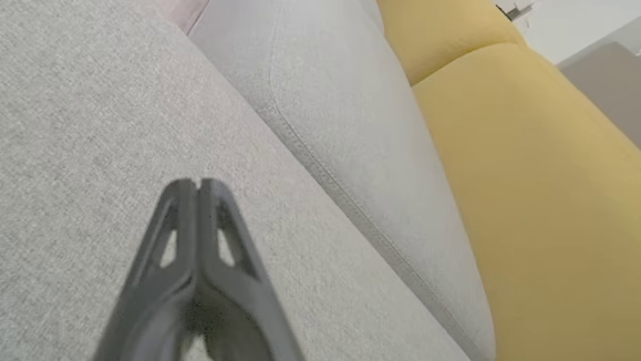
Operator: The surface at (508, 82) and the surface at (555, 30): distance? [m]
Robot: 0.802 m
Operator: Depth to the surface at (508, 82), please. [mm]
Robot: 1470 mm
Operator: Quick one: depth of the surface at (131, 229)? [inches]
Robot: 8.2 in
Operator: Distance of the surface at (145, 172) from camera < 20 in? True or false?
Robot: true
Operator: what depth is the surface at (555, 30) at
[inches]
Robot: 83.6 in
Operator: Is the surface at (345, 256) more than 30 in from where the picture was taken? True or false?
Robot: false
